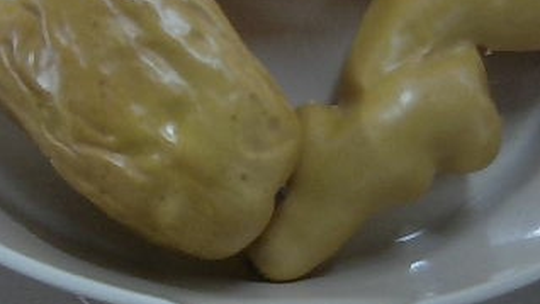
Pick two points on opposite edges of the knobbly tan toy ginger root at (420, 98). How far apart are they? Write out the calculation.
Real span: about 4.3 cm
Edge pixels: (354, 44), (492, 157)
Span in the image = sqrt((492 - 354)^2 + (157 - 44)^2) = 178 px
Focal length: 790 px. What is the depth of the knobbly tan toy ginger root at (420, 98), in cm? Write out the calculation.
Distance from the camera = focal length * real span / span in the image = 790 * 4.3 / 178 = 19.1 cm
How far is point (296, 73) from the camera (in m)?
0.204
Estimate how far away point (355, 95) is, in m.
0.189
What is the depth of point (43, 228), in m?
0.179
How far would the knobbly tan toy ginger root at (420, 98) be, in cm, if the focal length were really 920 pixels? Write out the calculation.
Distance from the camera = focal length * real span / span in the image = 920 * 4.3 / 178 = 22.2 cm
